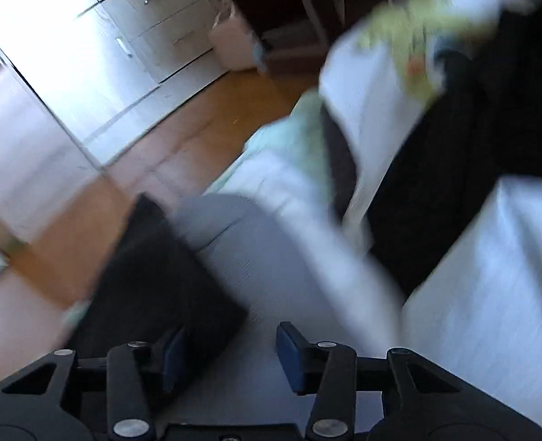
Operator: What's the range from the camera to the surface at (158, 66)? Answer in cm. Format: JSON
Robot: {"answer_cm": 116}
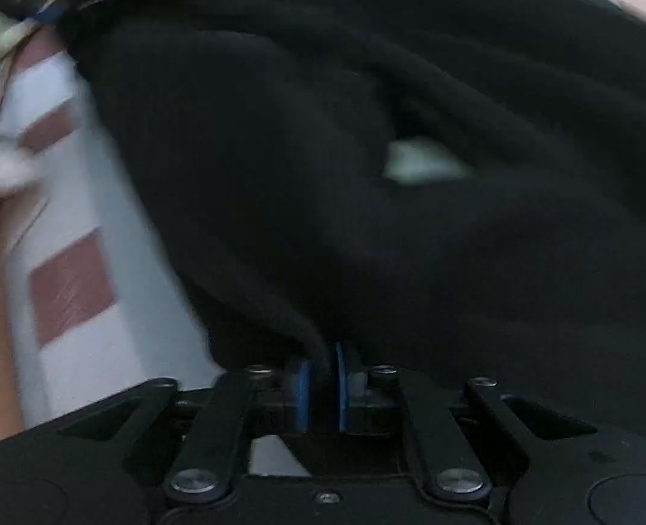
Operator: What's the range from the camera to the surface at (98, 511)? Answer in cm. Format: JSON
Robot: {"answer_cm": 5}
